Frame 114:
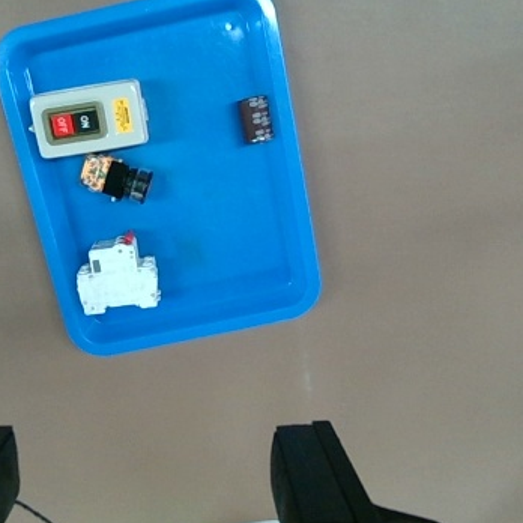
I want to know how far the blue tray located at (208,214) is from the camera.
approx. 23.4 inches

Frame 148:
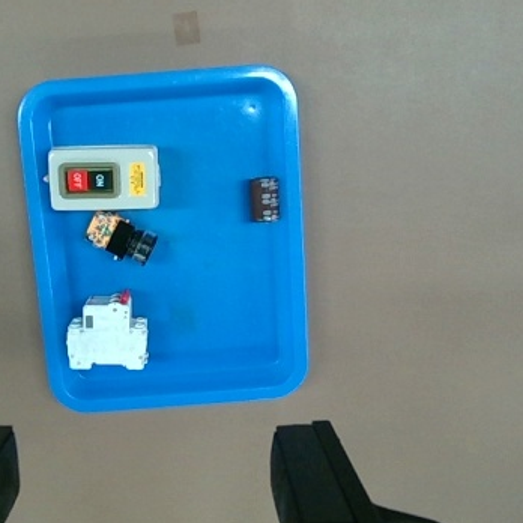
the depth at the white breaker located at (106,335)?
approx. 22.5 inches

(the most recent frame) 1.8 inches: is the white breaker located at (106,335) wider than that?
yes

